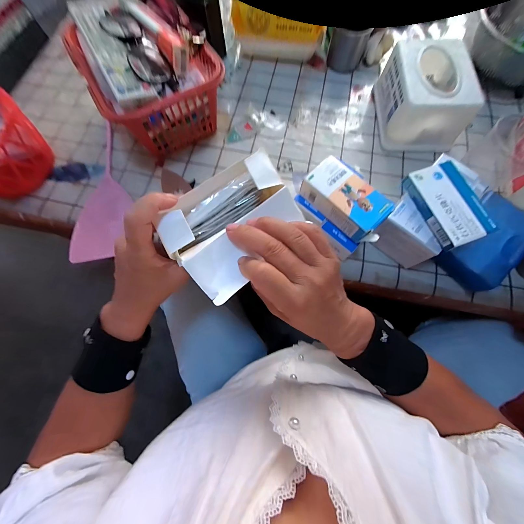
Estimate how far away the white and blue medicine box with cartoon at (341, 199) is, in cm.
29.9
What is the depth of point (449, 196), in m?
0.263
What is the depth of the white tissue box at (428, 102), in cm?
37.5
